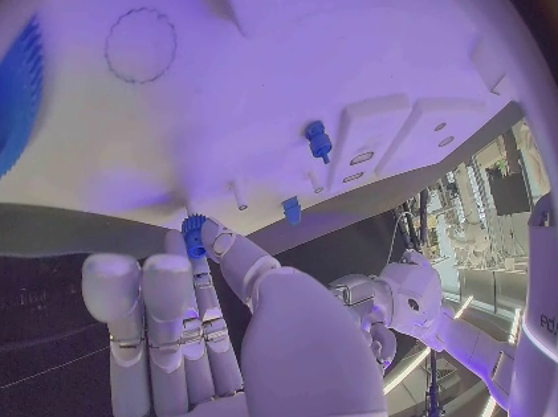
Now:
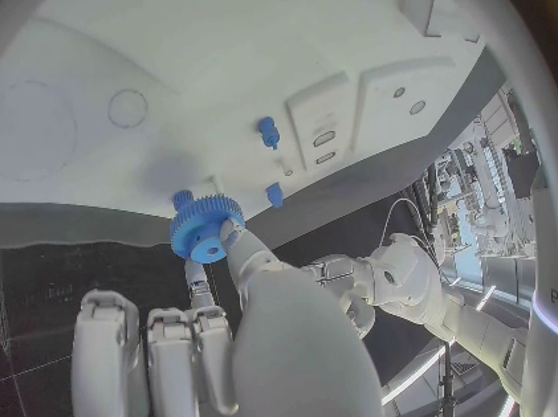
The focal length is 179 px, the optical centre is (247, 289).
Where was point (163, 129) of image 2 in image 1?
[193, 102]
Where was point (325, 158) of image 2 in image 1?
[353, 177]
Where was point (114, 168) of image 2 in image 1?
[106, 154]
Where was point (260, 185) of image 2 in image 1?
[279, 197]
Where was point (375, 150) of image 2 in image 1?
[394, 173]
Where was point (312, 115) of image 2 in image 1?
[364, 132]
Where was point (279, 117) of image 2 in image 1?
[329, 123]
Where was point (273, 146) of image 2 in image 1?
[324, 157]
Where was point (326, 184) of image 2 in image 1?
[338, 201]
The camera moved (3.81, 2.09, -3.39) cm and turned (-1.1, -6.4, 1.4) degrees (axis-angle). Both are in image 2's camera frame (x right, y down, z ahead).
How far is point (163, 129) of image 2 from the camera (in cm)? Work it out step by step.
Same point in image 1: (193, 102)
Lens distortion: too large to triangulate
Estimated depth: about 9.4 cm
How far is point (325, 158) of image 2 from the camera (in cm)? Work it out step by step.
Same point in image 1: (353, 177)
Lens distortion: too large to triangulate
Estimated depth: about 18.2 cm
